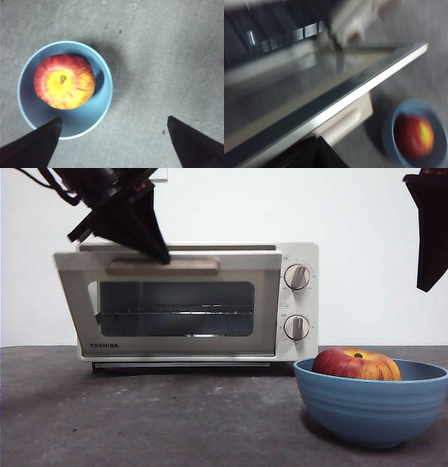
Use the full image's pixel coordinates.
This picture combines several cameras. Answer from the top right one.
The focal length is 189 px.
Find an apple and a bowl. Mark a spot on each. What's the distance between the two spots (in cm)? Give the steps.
Apple: at (414, 135), depth ≈ 30.2 cm
Bowl: at (389, 142), depth ≈ 31.6 cm
Offset in the image plane ≈ 3.7 cm
Depth offset = 31.6 - 30.2 = 1.4 cm
Total distance = sqrt(offset in the image plane^2 + depth offset^2) = sqrt(3.7^2 + 1.4^2) = 4.0 cm
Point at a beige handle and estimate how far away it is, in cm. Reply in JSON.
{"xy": [347, 120], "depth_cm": 15.0}
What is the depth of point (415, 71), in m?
0.43
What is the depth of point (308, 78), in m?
0.32
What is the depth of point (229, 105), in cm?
26.4
